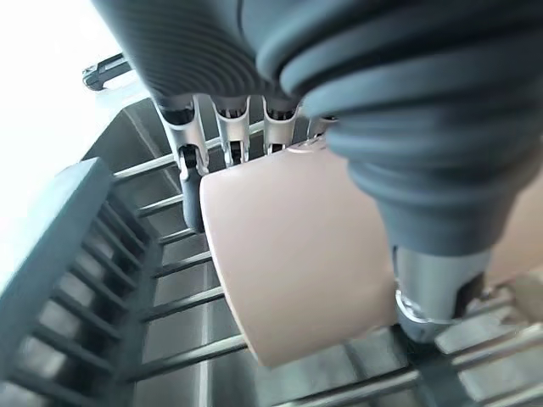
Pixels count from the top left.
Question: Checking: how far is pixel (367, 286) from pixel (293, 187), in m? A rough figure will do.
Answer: The Euclidean distance from pixel (367, 286) to pixel (293, 187) measures 0.04 meters.

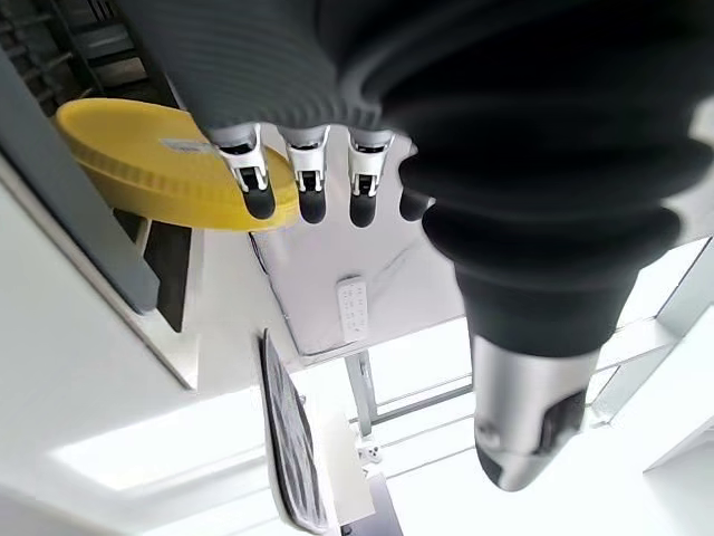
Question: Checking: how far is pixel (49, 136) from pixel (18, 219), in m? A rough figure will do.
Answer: The Euclidean distance from pixel (49, 136) to pixel (18, 219) measures 0.03 meters.

